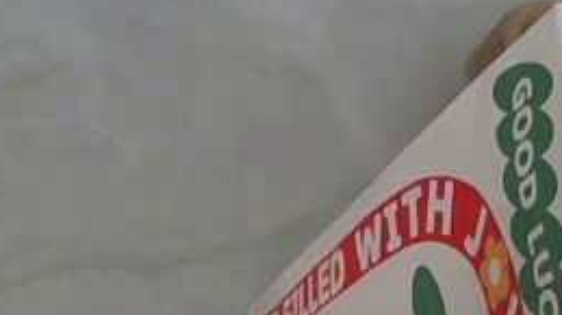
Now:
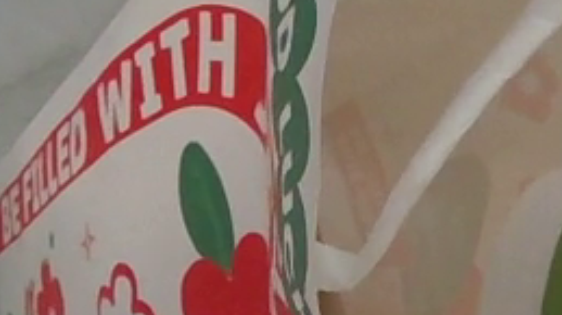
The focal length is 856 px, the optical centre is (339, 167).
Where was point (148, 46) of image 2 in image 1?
[393, 204]
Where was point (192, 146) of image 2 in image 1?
[420, 268]
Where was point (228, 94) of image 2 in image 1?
[446, 233]
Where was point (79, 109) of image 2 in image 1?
[338, 249]
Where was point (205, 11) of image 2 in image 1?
[433, 180]
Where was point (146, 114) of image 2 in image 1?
[391, 248]
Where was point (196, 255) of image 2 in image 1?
out of view
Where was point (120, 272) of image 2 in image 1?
out of view
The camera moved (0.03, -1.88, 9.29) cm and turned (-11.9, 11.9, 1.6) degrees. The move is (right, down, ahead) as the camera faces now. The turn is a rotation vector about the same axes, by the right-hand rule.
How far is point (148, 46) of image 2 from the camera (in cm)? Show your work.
Match in image 1: (393, 204)
Lens distortion: small
With the camera's turn undone = (393, 204) rotated by (11.9, -11.9, -1.6) degrees = (212, 25)
Disparity in x = 212 − 148 = 64 px
Pixels from centre = 212 − 339 = -127 px
Depth = (focal length × move right − pixels from centre × move ahead) ÷ disparity = (856 × 0.03 − (-127) × 9.29) ÷ 64 = (25.68 − (-1179.83)) ÷ 64 = 1205.51 ÷ 64 = 18.8 cm
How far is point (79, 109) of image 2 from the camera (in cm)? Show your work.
Match in image 1: (338, 249)
Lens distortion: small
With the camera's turn undone = (338, 249) rotated by (11.9, -11.9, -1.6) degrees = (157, 72)
Disparity in x = 157 − 79 = 78 px
Pixels from centre = 157 − 339 = -182 px
Depth = (focal length × move right − pixels from centre × move ahead) ÷ disparity = (856 × 0.03 − (-182) × 9.29) ÷ 78 = (25.68 − (-1690.78)) ÷ 78 = 1716.46 ÷ 78 = 22.0 cm
